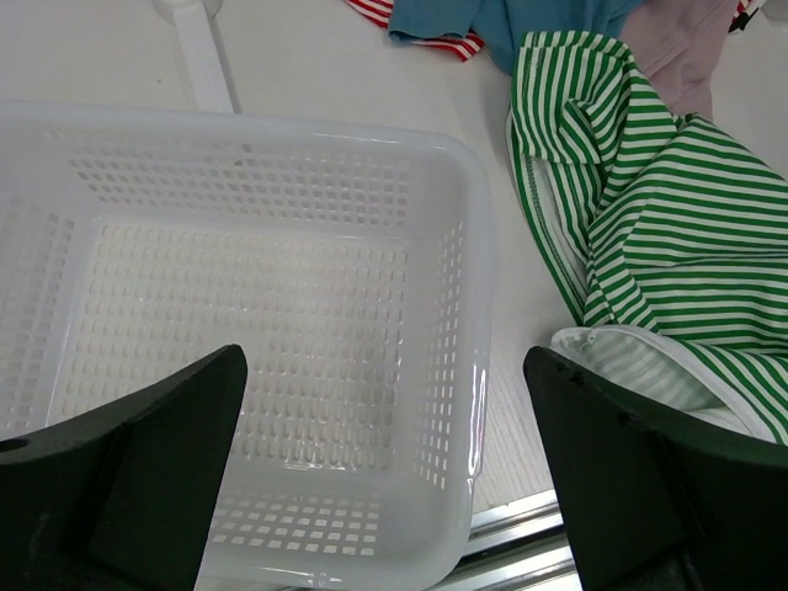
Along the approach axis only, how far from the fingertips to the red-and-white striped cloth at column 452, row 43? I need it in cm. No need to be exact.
36
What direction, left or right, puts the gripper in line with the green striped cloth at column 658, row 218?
right
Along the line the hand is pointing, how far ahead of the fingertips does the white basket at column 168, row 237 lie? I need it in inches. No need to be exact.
8
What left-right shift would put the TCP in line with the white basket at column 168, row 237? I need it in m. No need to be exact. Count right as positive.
-0.19
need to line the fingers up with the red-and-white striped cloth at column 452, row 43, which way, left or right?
right
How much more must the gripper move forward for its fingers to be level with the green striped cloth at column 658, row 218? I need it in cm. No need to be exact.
21
